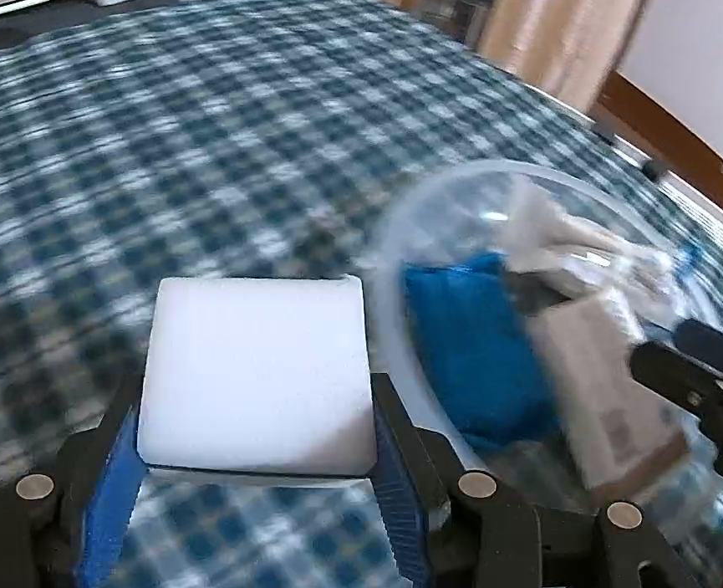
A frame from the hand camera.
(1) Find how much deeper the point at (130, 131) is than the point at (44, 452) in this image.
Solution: 12.0 cm
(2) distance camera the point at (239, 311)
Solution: 11.3 cm
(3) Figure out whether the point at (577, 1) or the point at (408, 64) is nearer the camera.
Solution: the point at (408, 64)
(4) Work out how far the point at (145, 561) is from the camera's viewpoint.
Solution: 15.4 cm
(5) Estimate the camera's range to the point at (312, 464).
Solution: 10.2 cm
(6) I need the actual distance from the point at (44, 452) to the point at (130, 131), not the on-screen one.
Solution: 20.5 cm
